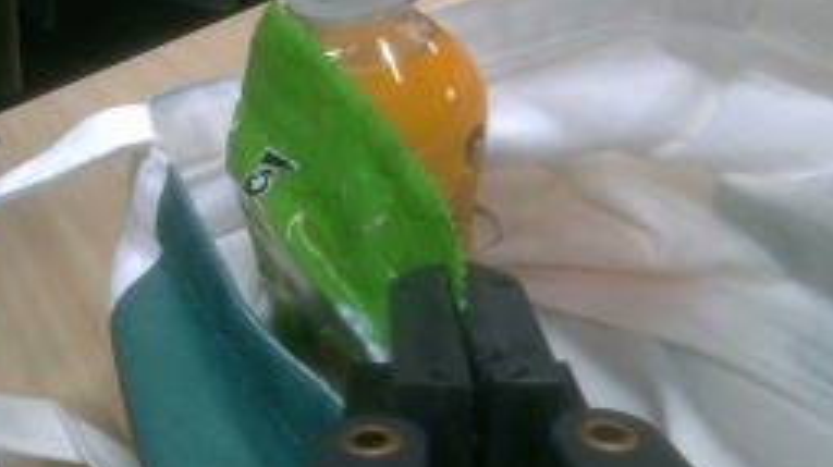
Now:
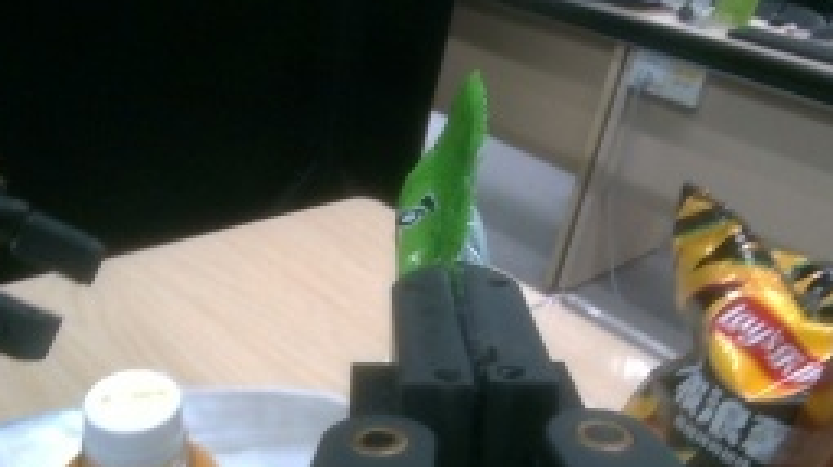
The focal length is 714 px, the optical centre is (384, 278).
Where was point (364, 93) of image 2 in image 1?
out of view
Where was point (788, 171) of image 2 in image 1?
out of view
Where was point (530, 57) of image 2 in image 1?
out of view
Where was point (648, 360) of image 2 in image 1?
out of view
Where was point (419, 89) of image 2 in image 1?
out of view
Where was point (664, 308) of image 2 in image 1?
out of view
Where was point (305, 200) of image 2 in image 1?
out of view
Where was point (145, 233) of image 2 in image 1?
hidden
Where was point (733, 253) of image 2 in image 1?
out of view
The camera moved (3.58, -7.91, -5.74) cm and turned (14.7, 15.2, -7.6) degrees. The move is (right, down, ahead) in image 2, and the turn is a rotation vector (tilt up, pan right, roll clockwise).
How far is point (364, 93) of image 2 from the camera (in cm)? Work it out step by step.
Same point in image 1: out of view, so can't triangulate
Estimated depth ≈ 157.5 cm
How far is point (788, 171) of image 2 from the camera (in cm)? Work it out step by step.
Same point in image 1: out of view, so can't triangulate
Estimated depth ≈ 147.4 cm
